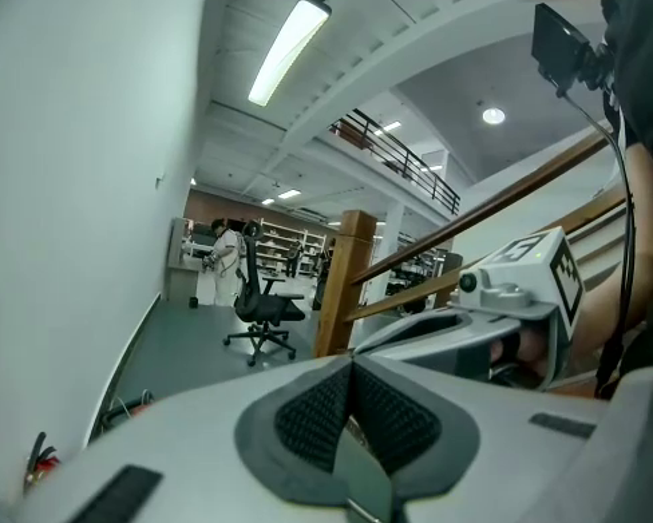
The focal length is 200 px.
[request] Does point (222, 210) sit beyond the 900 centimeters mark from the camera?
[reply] No.
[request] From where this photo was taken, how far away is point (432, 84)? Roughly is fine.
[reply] 283 centimeters.
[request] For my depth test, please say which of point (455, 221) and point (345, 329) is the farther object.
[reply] Point (345, 329).
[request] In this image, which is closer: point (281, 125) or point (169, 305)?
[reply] Point (169, 305).
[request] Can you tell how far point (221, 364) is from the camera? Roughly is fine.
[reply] 142 centimeters.
